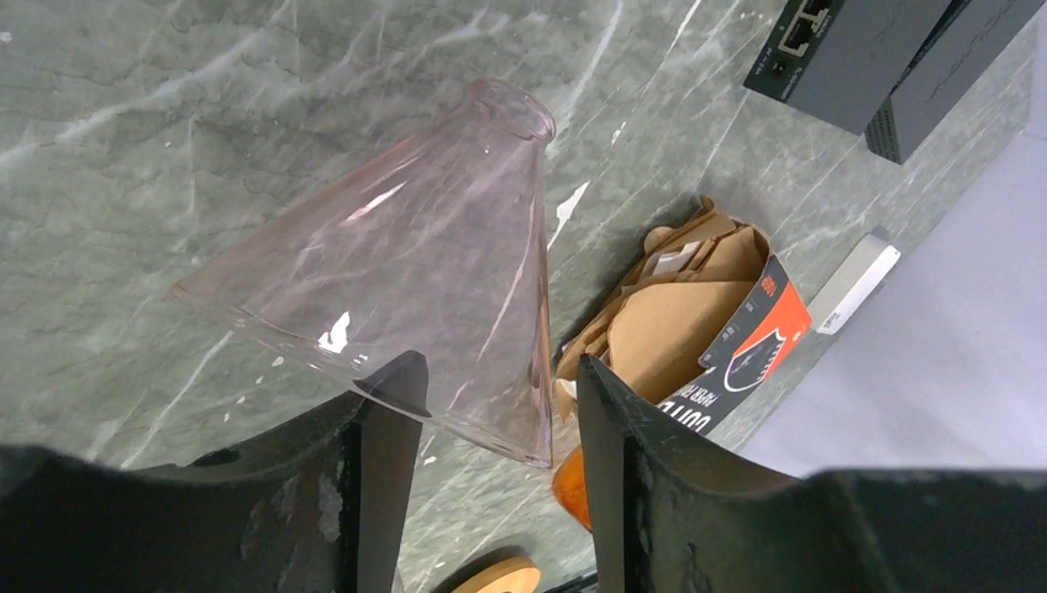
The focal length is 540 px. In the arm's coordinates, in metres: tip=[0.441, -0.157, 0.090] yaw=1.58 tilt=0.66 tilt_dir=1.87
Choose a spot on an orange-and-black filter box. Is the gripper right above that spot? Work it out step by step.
Orange-and-black filter box: at (729, 346)
Spot straight below the gripper: (384, 238)
Gap right in the picture ≈ 0.162 m
Gap up in the picture ≈ -0.102 m
Picture right, in the arm's axes = (cos(yaw), sin(yaw)) = (cos(1.58), sin(1.58)) = (-0.009, 1.000)
Picture up, in the arm's axes = (-sin(yaw), cos(yaw)) = (-1.000, -0.009)
Move = gap right · picture right + gap up · picture up = 0.162 · (-0.009, 1.000) + (-0.102) · (-1.000, -0.009) = (0.101, 0.163) m
Goal = tip + move = (0.441, -0.157) + (0.101, 0.163) = (0.542, 0.006) m
Length of the move = √(0.101² + 0.163²) = 0.192 m
Lined up (within 0.02 m)? 0.192 ≥ 0.02, so no
